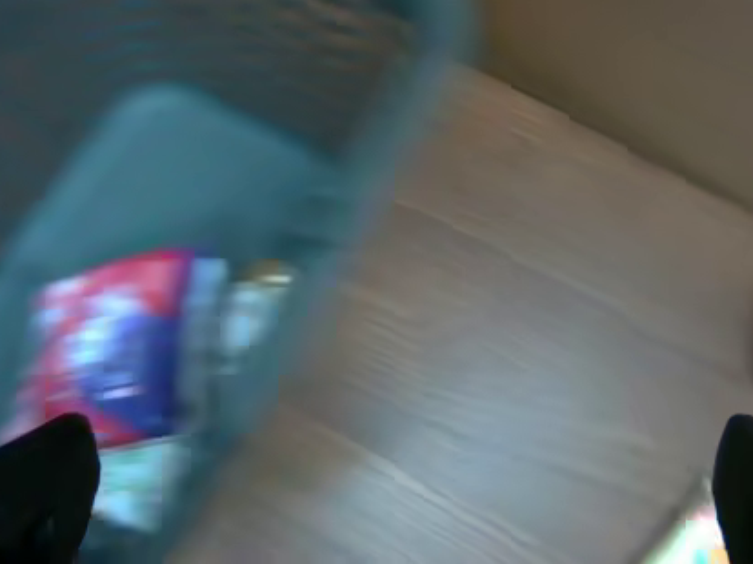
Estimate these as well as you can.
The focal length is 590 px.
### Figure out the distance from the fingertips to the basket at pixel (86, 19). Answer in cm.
44.8 centimeters

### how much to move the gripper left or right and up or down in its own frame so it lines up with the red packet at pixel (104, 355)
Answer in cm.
18.6 centimeters left, 15.9 centimeters down

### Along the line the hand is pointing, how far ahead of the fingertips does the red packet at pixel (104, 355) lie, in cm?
23.2 centimeters

